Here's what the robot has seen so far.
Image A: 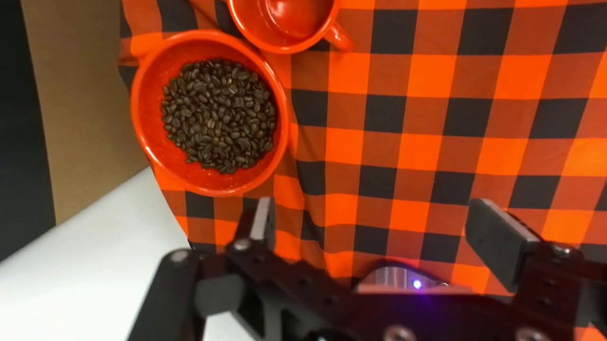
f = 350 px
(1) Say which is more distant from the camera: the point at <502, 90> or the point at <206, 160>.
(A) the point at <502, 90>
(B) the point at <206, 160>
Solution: B
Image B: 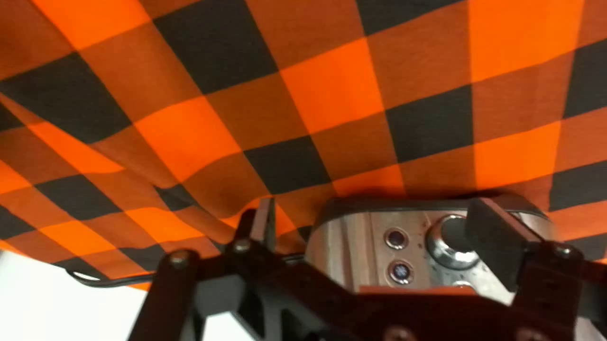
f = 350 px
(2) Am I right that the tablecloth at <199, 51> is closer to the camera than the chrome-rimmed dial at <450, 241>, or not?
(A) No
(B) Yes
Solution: B
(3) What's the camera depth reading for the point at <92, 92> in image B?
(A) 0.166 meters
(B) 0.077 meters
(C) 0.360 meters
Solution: A
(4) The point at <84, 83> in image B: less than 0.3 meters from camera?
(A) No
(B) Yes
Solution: B
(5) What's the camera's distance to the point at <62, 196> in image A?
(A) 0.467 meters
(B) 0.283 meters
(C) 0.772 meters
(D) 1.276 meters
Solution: C
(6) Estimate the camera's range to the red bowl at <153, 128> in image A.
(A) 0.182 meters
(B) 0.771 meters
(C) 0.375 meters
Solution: C
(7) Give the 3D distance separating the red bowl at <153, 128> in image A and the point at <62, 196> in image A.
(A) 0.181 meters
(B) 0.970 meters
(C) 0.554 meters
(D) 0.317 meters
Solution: C
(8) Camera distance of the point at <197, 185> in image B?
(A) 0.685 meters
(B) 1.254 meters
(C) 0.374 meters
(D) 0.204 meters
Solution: D
